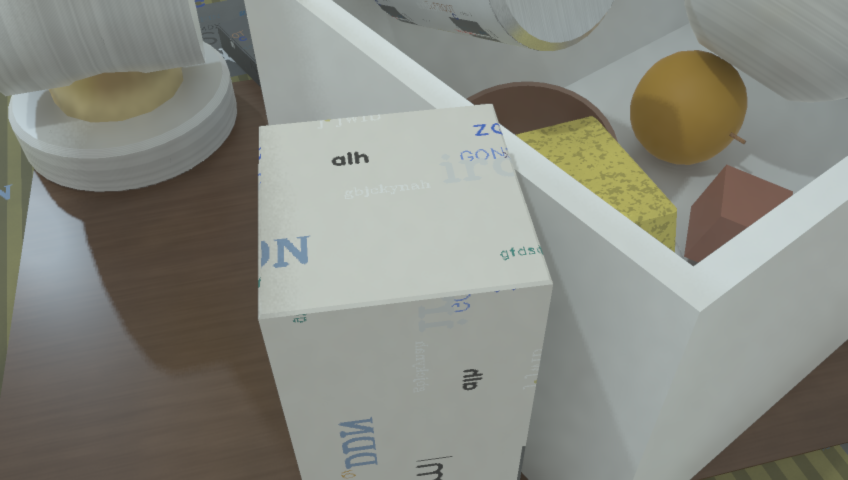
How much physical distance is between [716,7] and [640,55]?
18.5 centimetres

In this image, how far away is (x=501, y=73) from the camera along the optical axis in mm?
503

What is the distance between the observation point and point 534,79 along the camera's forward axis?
0.53 metres

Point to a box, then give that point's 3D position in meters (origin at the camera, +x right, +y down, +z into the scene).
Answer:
[400, 295], at (-0.006, 0.013, 0.183)

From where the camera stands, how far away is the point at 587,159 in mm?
342

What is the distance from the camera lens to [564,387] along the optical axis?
28.8cm

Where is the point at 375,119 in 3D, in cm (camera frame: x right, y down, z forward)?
(-1.4, -3.5, 22.9)

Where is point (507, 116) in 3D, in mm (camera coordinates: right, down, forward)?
(46, -69, 432)

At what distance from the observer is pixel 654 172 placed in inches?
19.45

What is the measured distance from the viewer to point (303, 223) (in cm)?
20.0

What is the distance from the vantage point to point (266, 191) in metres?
0.21

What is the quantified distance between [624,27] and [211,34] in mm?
319

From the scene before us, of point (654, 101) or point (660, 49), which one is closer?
point (654, 101)

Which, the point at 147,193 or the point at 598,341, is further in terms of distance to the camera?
the point at 147,193

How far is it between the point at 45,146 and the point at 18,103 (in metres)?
0.05

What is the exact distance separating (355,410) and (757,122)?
16.46 inches

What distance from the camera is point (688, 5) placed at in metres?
0.43

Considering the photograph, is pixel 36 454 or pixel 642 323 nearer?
pixel 642 323
